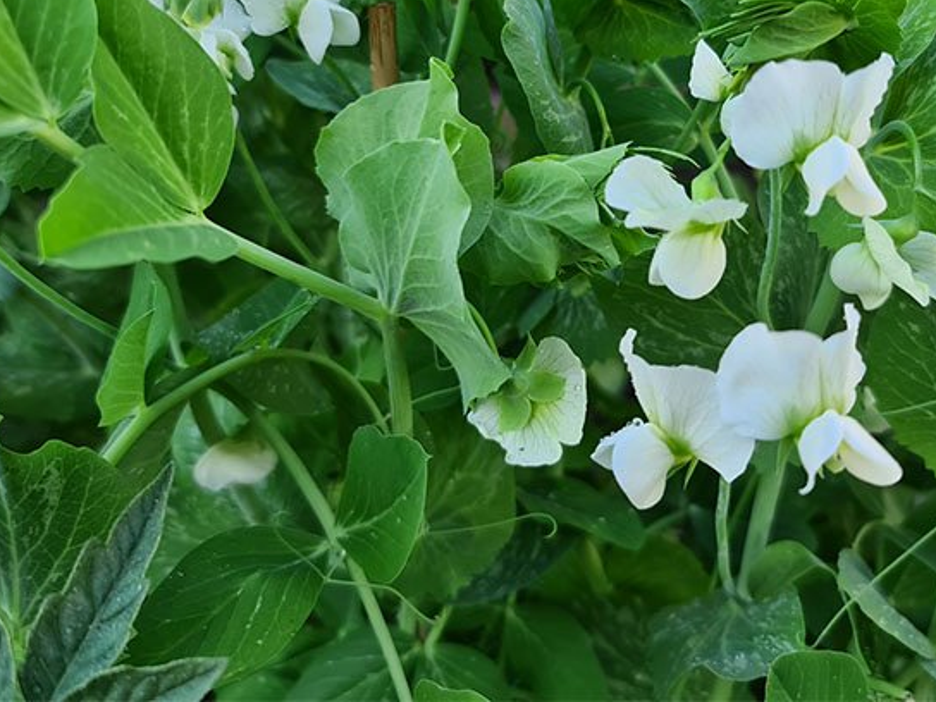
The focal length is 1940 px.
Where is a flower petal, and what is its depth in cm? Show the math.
Pixel: (647, 195)
Edge pixels: (613, 171), (685, 221)
Apparent size = √((685 − 613)² + (221 − 171)²) = 88 px
Real size ≈ 1.7 cm
Depth = focal length × real size ÷ apparent size = 1940 × 1.7 ÷ 88 = 37.5 cm
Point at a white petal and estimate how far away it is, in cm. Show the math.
Pixel: (769, 382)
Edge pixels: (745, 434), (792, 331)
Apparent size = √((792 − 745)² + (434 − 331)²) = 113 px
Real size ≈ 2.2 cm
Depth = focal length × real size ÷ apparent size = 1940 × 2.2 ÷ 113 = 37.8 cm
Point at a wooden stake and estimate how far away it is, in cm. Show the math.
Pixel: (382, 45)
Edge pixels: (381, 4), (384, 86)
Apparent size = √((384 − 381)² + (86 − 4)²) = 82 px
Real size ≈ 1.9 cm
Depth = focal length × real size ÷ apparent size = 1940 × 1.9 ÷ 82 = 45.0 cm
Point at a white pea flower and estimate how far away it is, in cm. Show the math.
Pixel: (804, 398)
Edge pixels: (735, 338), (897, 480)
Apparent size = √((897 − 735)² + (480 − 338)²) = 215 px
Real size ≈ 4.2 cm
Depth = focal length × real size ÷ apparent size = 1940 × 4.2 ÷ 215 = 37.9 cm
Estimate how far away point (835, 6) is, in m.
0.393
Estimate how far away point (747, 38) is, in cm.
39.3
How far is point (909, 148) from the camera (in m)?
0.410
